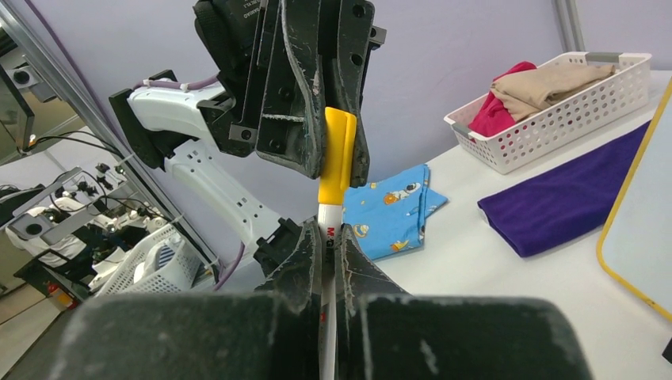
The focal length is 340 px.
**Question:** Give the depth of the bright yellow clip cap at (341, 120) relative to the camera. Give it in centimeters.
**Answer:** 14.2 centimeters.

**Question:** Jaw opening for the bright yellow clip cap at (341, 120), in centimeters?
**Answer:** 1.1 centimeters.

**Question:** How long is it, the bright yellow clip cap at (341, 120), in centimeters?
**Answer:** 3.9 centimeters.

